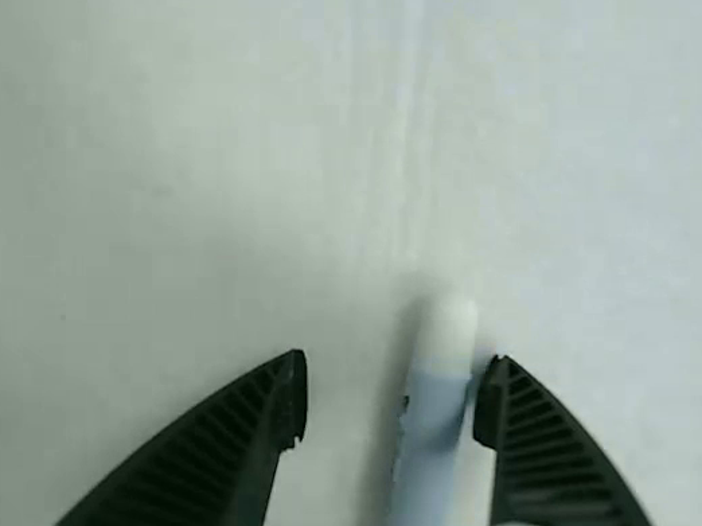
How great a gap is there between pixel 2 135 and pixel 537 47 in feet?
0.42

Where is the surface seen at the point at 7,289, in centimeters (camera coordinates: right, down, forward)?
(-8.2, 0.6, 14.3)

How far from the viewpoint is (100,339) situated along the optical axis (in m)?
0.14

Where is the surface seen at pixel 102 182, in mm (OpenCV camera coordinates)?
(-59, -19, 143)

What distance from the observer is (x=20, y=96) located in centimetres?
14.2

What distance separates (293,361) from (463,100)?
0.07m

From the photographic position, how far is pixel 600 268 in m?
0.15

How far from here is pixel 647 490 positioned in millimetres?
155

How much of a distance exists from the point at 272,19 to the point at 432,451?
0.347 feet

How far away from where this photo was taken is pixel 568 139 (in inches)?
5.90

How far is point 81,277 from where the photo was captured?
0.14 metres

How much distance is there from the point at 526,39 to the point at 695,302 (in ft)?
0.25

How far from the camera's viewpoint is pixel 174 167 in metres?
0.14

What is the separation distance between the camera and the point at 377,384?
15.1cm

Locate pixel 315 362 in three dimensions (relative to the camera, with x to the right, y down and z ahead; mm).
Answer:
(-9, 25, 149)

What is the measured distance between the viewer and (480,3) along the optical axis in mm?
146
